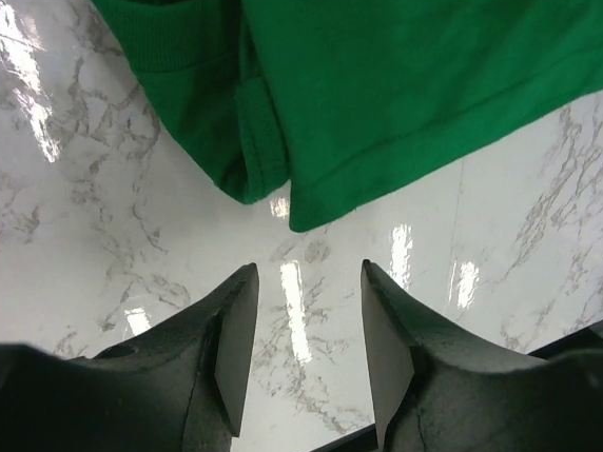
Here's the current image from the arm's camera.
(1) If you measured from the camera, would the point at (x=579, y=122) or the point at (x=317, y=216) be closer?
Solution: point at (x=317, y=216)
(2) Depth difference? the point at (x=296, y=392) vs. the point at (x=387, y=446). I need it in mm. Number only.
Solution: 139
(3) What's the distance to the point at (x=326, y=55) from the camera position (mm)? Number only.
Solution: 127
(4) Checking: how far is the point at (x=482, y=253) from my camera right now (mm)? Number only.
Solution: 238
